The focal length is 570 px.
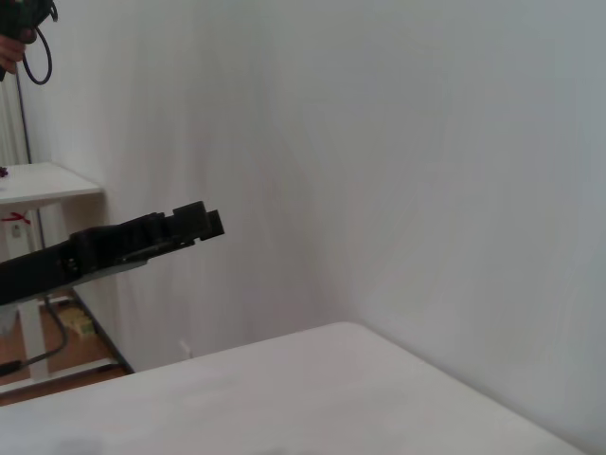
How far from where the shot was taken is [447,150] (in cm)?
59.9

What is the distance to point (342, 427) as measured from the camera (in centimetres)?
53.8

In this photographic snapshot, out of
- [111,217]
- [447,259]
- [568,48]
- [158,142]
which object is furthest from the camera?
[111,217]

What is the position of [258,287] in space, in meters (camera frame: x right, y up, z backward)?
(-0.086, -0.101, -0.981)

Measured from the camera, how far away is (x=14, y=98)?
2.488m

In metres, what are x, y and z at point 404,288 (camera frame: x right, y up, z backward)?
(0.114, -0.071, -0.683)

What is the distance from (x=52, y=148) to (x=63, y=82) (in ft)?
1.171

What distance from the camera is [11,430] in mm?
534

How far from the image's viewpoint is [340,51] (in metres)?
0.717

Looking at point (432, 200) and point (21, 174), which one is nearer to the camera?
point (432, 200)

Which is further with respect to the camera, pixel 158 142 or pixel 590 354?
pixel 158 142

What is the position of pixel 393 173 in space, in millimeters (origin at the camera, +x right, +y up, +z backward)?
(98, 65, -671)

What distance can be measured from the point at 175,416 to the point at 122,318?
1220mm

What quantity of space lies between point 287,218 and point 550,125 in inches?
17.82

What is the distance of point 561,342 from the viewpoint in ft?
1.706

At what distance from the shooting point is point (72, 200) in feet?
6.524

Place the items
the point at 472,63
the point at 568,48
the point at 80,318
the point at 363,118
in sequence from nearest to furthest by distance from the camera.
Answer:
the point at 568,48
the point at 472,63
the point at 363,118
the point at 80,318

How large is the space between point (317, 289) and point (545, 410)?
369 mm

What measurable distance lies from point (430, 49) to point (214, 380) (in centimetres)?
41.9

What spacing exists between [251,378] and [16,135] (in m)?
2.326

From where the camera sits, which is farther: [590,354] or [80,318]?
[80,318]

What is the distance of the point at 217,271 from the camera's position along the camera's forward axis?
1.109m

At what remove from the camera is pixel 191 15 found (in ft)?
3.401
